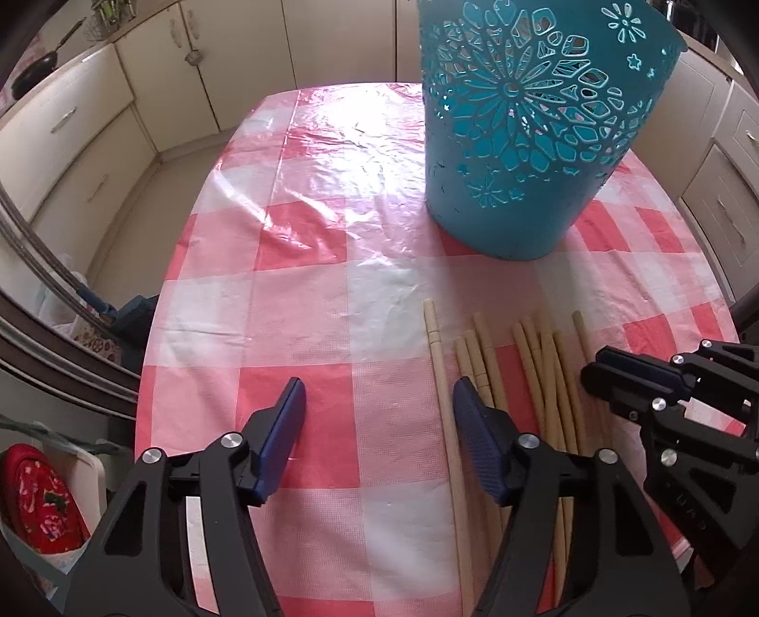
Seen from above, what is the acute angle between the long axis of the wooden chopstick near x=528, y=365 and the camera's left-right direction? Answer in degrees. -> 84
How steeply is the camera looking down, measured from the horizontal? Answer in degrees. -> 62
